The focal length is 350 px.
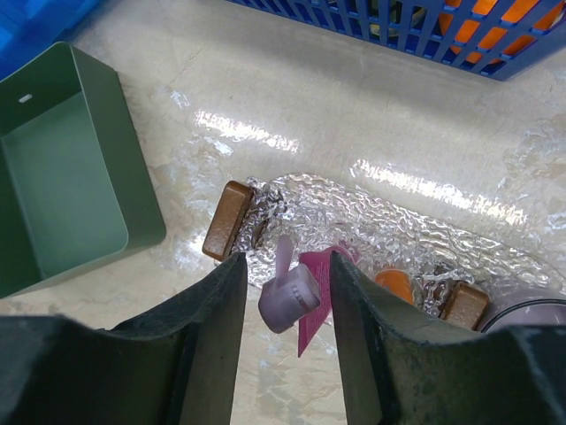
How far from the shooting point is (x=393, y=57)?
0.981ft

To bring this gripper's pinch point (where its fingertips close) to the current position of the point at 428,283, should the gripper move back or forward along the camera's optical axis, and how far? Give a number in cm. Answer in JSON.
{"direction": "forward", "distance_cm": 8.5}

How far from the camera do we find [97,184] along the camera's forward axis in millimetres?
382

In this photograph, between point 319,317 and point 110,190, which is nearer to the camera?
point 319,317

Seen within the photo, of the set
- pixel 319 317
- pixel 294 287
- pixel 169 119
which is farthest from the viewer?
pixel 169 119

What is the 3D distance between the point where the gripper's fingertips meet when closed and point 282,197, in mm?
175

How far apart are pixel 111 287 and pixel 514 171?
40.8cm

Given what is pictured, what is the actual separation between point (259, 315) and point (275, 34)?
0.881ft

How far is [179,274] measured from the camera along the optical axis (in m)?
0.359

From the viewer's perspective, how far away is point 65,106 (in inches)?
15.35

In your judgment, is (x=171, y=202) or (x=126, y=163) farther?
(x=171, y=202)

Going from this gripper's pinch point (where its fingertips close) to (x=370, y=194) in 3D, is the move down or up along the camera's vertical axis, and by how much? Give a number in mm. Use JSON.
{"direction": "up", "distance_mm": 39}

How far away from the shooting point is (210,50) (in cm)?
34.4

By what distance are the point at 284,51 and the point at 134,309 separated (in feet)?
1.005

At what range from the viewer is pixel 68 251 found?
39.4 centimetres

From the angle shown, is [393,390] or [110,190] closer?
[393,390]

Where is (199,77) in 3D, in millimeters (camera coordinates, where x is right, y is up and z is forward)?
(-91, 141, 348)

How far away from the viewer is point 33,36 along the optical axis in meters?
0.352

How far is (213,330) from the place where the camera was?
8.1cm

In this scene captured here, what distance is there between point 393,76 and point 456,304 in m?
0.195

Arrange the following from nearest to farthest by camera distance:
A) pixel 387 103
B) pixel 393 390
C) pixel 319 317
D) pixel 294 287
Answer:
pixel 393 390 < pixel 294 287 < pixel 319 317 < pixel 387 103

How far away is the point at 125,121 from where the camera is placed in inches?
14.00

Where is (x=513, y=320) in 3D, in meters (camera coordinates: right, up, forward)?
(0.133, -0.061, 0.205)

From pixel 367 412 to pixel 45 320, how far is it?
0.218 ft

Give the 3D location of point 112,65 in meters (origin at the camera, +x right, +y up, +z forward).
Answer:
(-0.193, 0.166, 0.374)

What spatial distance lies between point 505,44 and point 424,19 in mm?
51

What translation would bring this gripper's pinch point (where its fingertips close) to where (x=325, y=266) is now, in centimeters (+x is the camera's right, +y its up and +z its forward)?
(2.1, -0.8, 3.8)
